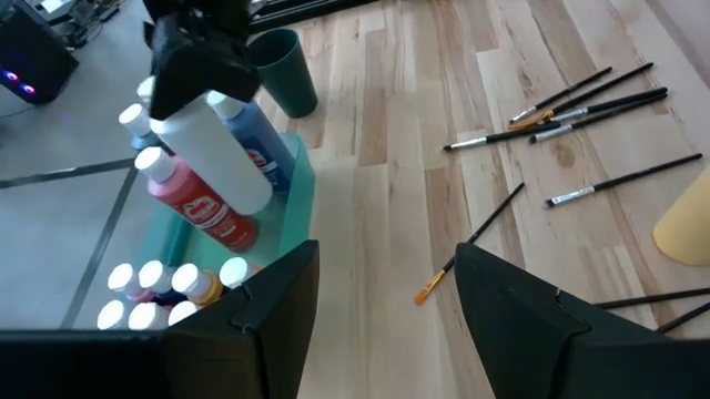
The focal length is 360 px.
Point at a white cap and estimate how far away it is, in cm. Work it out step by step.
Location: (153, 162)
Endpoints: (145, 175), (165, 153)
Size in the image = √((165 - 145)² + (175 - 153)²) = 30 px
Physical size ≈ 2.7 cm
Depth = focal length · physical size / size in the image = 360 · 2.7 / 30 = 32.4 cm
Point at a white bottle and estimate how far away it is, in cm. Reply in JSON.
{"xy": [193, 132], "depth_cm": 28.7}
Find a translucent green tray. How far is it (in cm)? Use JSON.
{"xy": [175, 244], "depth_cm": 45.2}
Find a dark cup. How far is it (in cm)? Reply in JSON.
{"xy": [294, 84], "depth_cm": 49.0}
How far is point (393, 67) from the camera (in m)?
0.545
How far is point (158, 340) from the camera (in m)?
0.035
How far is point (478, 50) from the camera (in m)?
0.511
